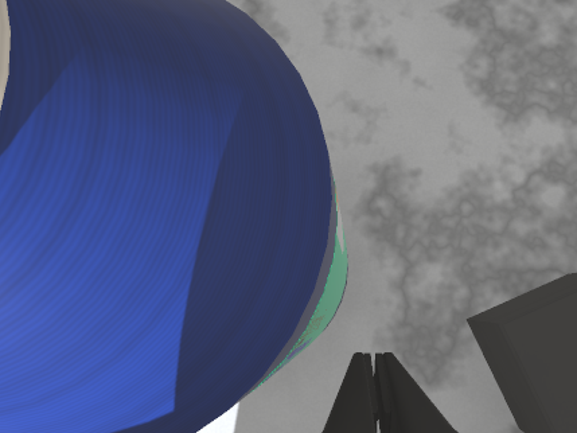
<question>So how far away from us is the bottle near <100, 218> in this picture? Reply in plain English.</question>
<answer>Somewhere near 3.5 cm.</answer>
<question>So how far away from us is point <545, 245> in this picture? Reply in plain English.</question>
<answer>Somewhere near 14.2 cm.</answer>
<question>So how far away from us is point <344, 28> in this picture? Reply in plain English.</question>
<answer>Somewhere near 16.6 cm.</answer>
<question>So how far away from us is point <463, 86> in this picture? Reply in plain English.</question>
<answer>Somewhere near 15.5 cm.</answer>
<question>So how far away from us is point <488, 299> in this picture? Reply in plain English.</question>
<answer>Somewhere near 14.1 cm.</answer>
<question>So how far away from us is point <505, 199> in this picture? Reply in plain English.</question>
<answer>Somewhere near 14.6 cm.</answer>
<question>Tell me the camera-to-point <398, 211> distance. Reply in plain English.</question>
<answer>That's 15.1 cm.</answer>
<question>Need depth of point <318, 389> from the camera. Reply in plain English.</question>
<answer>It's about 14.4 cm away.</answer>
